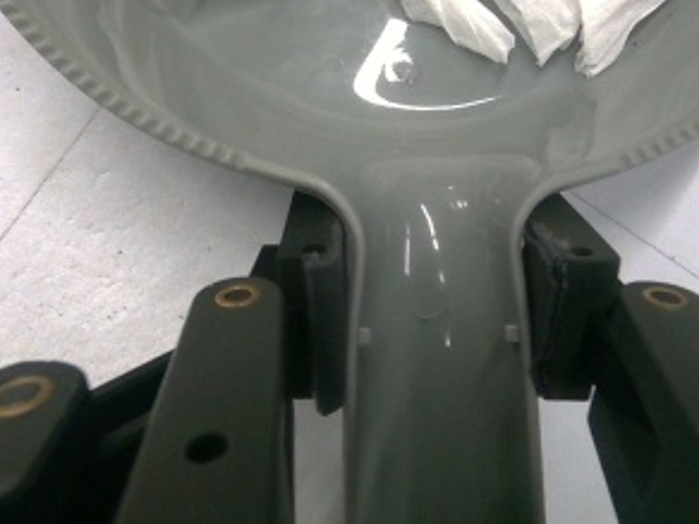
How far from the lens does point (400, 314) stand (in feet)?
0.287

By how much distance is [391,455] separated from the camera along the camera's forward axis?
0.271 ft

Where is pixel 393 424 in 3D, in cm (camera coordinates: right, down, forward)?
(0.7, 2.6, 8.3)

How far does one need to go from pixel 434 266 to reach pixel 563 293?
0.024m

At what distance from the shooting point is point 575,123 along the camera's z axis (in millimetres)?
100

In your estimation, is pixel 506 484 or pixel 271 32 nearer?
pixel 506 484

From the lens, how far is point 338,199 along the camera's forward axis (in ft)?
0.288

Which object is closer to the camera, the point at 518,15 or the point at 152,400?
the point at 152,400

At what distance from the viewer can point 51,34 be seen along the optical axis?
0.279 ft

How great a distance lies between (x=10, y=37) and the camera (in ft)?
0.385

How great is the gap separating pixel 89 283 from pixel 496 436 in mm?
87

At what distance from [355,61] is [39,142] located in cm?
6.9

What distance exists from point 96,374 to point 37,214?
0.036 m

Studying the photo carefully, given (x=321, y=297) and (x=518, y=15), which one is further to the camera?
(x=518, y=15)

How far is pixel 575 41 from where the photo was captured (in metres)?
0.105

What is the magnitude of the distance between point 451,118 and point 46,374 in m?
0.082

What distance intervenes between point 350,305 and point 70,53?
0.059m

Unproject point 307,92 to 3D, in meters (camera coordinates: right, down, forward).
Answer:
(-0.008, -0.034, 0.106)

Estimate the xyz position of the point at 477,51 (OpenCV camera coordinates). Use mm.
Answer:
(26, -43, 105)

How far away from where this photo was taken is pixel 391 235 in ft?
0.307

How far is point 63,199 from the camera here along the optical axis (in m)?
0.114
